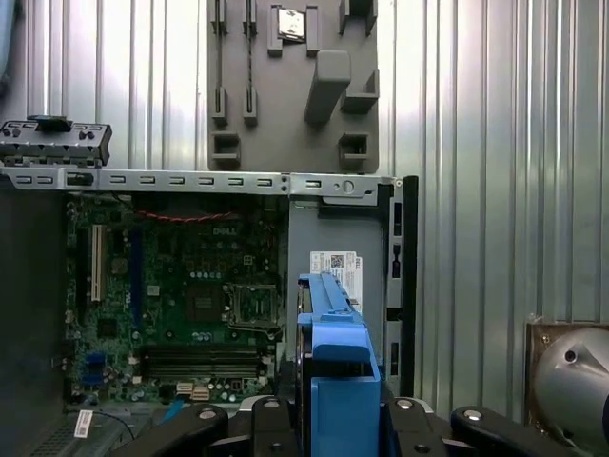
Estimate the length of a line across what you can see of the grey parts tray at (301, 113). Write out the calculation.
Physical size ≈ 19.7 cm
Opposite edges: (208, 86), (378, 86)
Apparent size = 378 - 208 = 170 px
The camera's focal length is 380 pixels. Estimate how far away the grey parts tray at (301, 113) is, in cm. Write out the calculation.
Distance = focal length · physical size / apparent size = 380 · 19.7 / 170 = 44.0 cm
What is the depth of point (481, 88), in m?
0.477
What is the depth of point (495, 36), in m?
0.479
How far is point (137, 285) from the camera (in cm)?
42.8
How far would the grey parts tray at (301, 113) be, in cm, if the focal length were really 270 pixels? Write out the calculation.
Distance = focal length · physical size / apparent size = 270 · 19.7 / 170 = 31.3 cm
